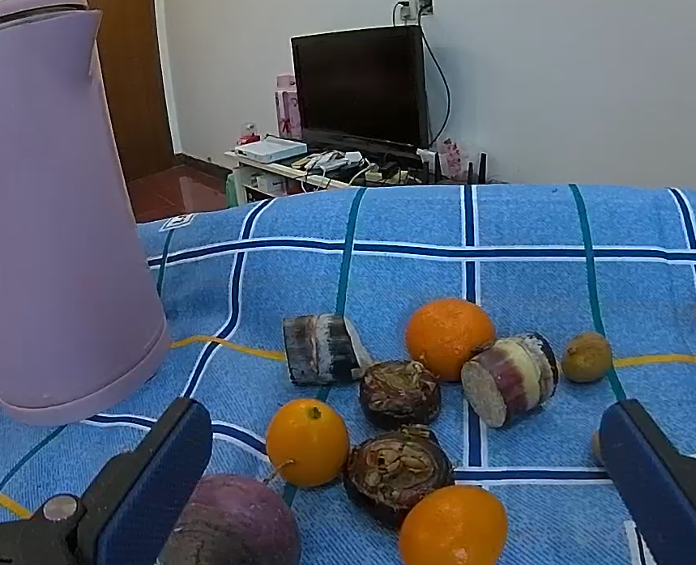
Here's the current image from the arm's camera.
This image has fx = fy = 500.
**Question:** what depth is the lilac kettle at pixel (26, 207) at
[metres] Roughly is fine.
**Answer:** around 0.21 metres

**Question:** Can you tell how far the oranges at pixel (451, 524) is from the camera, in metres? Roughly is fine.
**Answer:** around 0.15 metres

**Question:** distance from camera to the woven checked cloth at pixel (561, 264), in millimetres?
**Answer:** around 293 millimetres

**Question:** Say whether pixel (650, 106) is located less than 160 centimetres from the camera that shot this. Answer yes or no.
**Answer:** yes

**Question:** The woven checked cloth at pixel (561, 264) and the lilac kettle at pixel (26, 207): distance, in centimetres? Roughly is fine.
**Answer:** around 31 centimetres

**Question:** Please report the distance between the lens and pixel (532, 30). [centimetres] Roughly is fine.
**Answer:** around 131 centimetres

